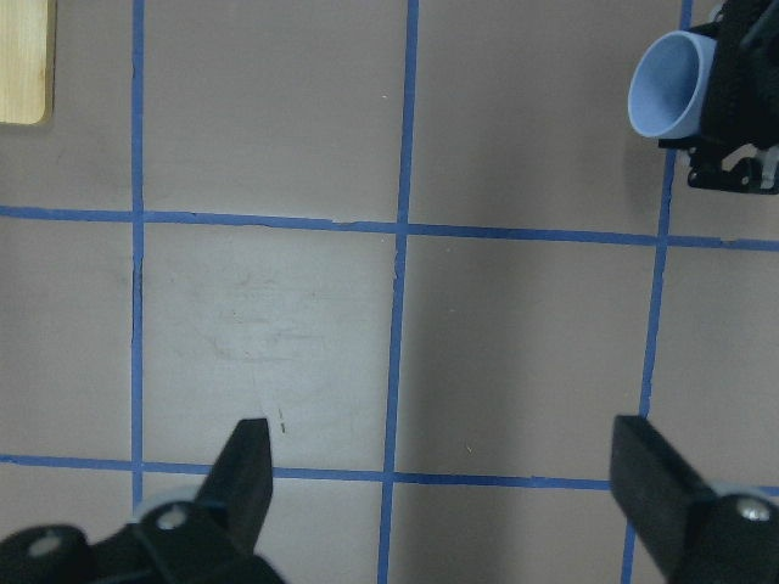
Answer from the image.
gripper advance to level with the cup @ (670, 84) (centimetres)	30
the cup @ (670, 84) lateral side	right
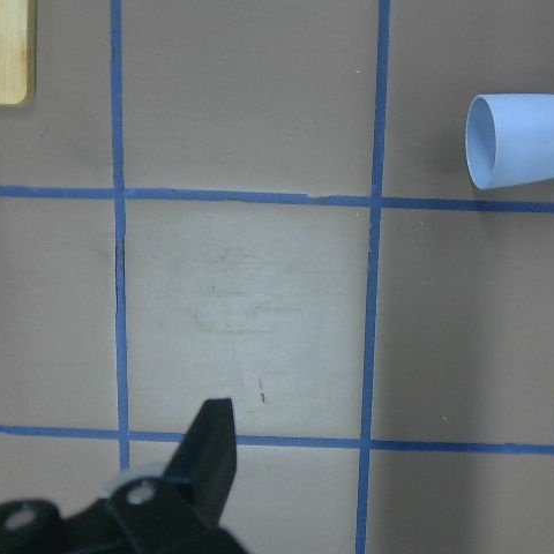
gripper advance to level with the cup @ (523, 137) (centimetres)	28
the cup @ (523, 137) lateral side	right
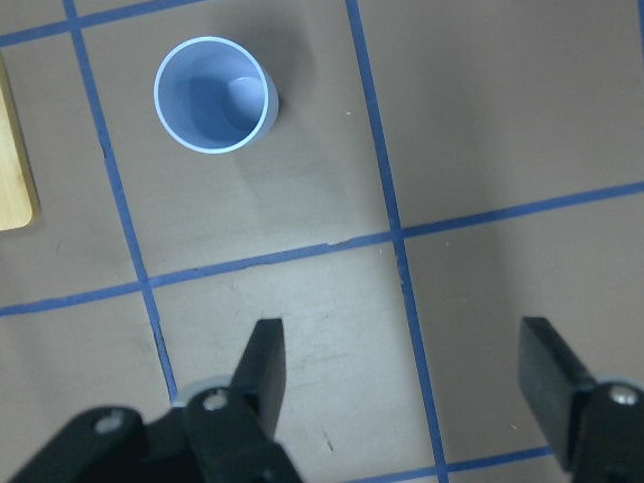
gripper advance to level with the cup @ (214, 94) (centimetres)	31
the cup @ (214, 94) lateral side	left
